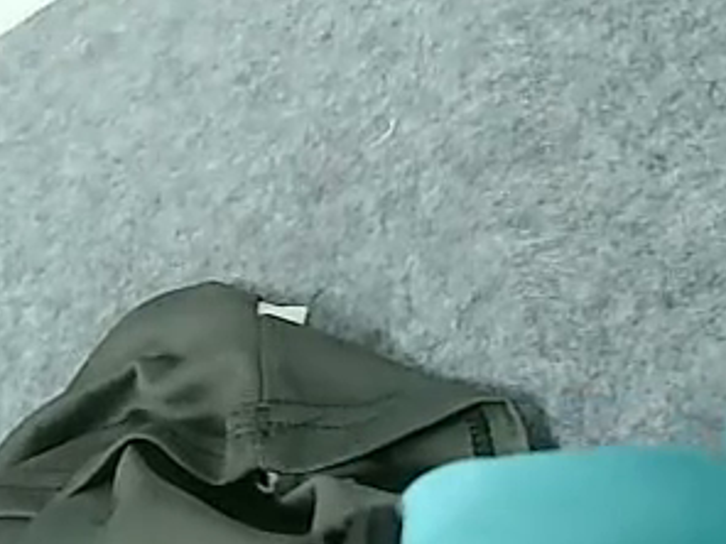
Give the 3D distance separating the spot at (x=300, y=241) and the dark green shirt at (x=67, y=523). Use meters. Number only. 0.108
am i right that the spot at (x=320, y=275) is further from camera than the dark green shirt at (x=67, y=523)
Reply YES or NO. YES
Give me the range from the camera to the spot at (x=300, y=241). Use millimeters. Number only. 336
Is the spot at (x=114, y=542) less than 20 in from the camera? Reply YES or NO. YES
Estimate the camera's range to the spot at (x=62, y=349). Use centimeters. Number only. 39.1
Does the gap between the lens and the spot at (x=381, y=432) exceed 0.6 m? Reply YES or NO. NO
